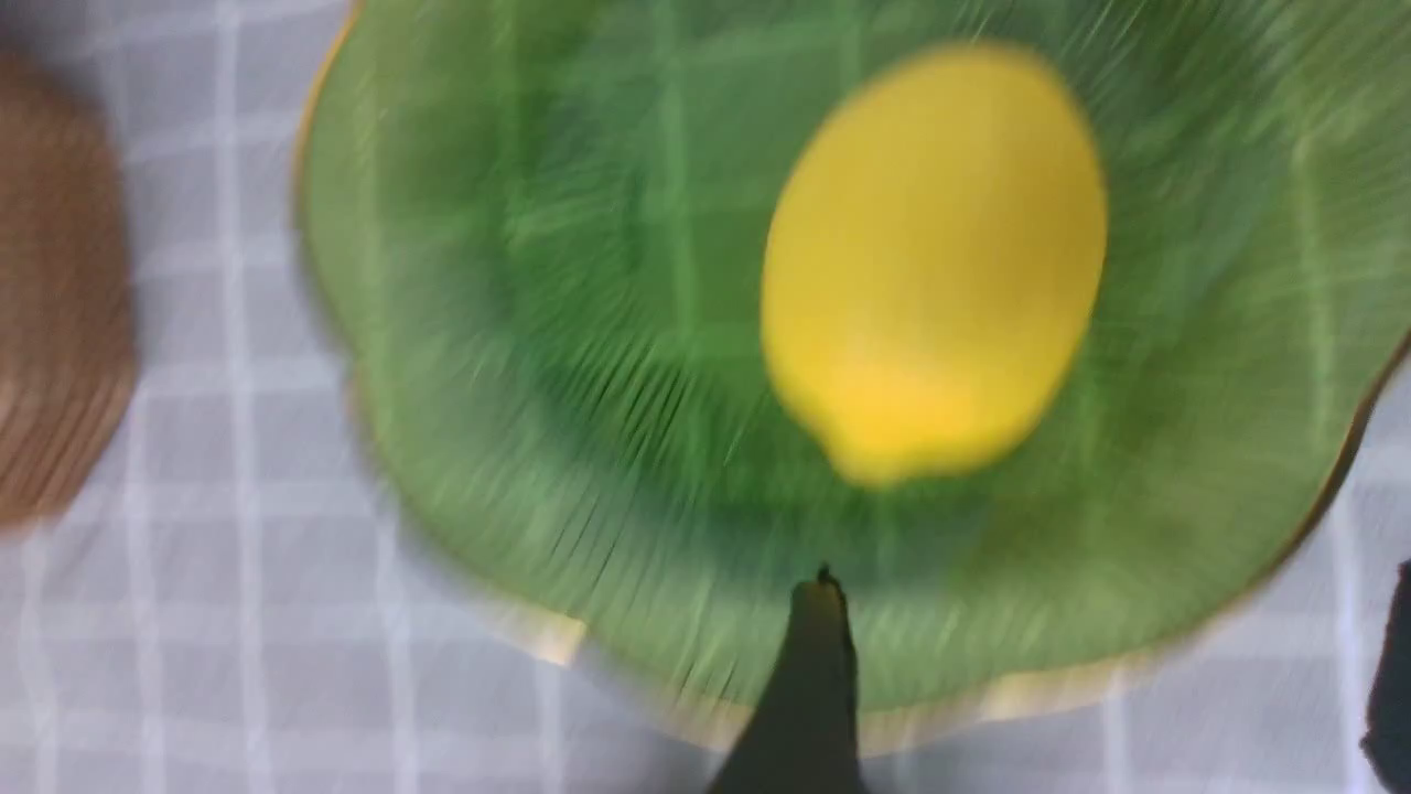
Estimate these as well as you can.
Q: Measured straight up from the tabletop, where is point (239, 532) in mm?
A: About 0 mm.
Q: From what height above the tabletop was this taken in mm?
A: About 243 mm.
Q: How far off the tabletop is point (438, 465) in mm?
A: About 22 mm.
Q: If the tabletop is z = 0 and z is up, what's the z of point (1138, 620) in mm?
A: About 30 mm.
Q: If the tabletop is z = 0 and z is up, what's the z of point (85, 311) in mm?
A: About 16 mm.
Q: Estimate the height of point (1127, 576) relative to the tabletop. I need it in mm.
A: About 21 mm.
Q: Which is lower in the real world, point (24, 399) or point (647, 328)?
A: Point (647, 328).
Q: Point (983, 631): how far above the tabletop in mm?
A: About 19 mm.
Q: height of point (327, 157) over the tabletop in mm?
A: About 34 mm.
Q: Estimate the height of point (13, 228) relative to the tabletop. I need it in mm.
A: About 36 mm.
